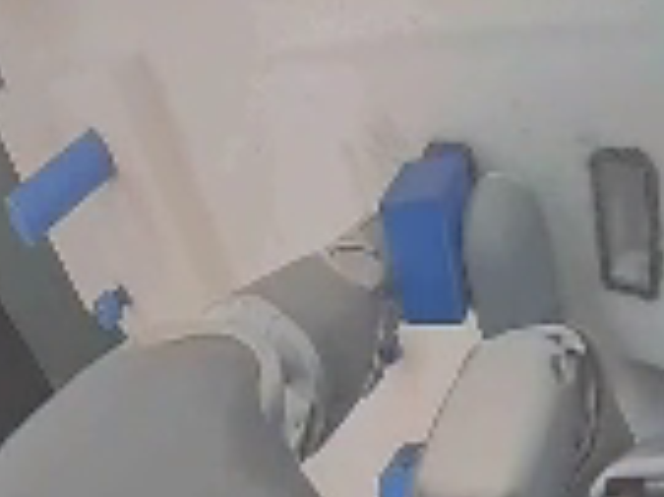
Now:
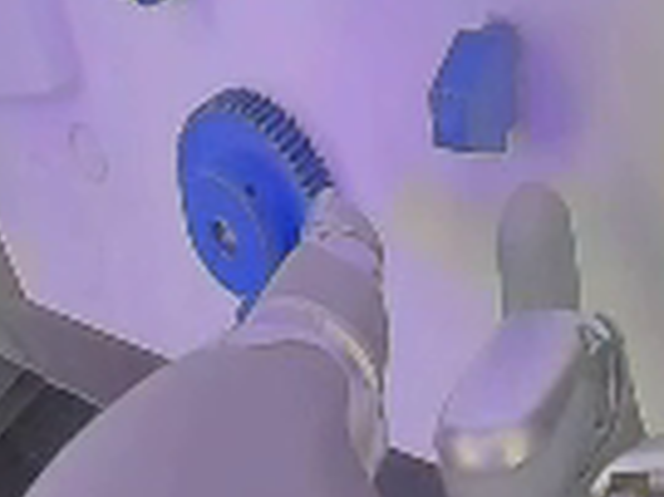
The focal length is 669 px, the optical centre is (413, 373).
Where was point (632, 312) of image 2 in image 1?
out of view
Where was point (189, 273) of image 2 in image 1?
out of view
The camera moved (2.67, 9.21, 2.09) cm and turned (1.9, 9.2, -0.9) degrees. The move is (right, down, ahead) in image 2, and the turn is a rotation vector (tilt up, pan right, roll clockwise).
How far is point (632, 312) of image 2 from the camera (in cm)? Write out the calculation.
Same point in image 1: out of view, so can't triangulate
Estimated depth ≈ 15.5 cm
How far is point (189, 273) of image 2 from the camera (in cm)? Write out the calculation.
Same point in image 1: out of view, so can't triangulate
Estimated depth ≈ 24.8 cm
